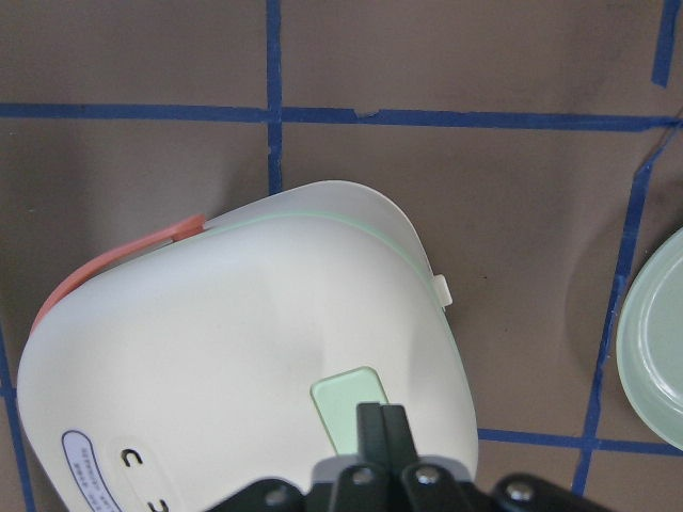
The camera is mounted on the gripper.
Estimate depth: the spot at pixel [656, 222]. Reply in plain English.

I'd estimate 12.9 inches.

How far is the spot at pixel [551, 468] away from the spot at pixel [504, 353]? Reply in plain English.

I'd say 4.3 inches.

When you look at this picture and think about how far things are from the camera, which would you say is nearer, the spot at pixel [248, 429] or the spot at pixel [636, 354]? Reply in plain English.

It's the spot at pixel [248, 429].

Which sits closer to the camera, the spot at pixel [551, 468] or the spot at pixel [186, 291], in this frame? Reply in plain English.

The spot at pixel [186, 291].

More than 30 inches between the camera and the spot at pixel [95, 152]?

no

What distance separates the spot at pixel [504, 353] from the camera? Reply in plain English.

14.5 inches from the camera.

